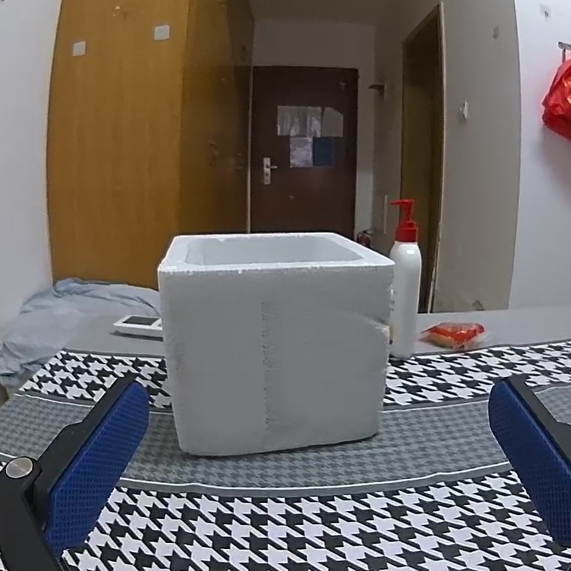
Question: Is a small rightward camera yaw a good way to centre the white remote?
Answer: no

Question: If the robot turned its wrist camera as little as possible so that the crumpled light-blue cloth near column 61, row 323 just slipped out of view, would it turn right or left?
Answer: right

